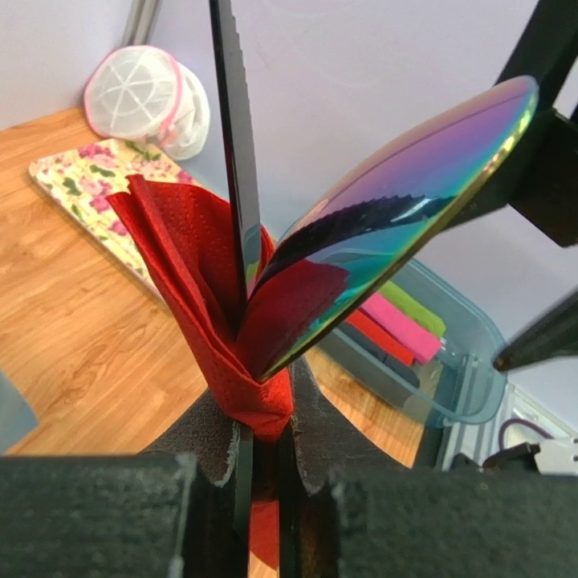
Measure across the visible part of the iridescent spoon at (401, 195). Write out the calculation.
Real size ≈ 6.6 cm
Opposite edges: (237, 344), (532, 79)
Size in the image = sqrt((532 - 237)^2 + (344 - 79)^2) = 397 px
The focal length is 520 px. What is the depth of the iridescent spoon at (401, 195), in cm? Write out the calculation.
Distance = focal length * real size / size in the image = 520 * 6.6 / 397 = 8.6 cm
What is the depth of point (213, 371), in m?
0.093
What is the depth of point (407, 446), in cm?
67.1
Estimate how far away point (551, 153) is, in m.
0.230
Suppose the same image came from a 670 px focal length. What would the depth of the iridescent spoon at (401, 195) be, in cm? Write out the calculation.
Distance = focal length * real size / size in the image = 670 * 6.6 / 397 = 11.1 cm
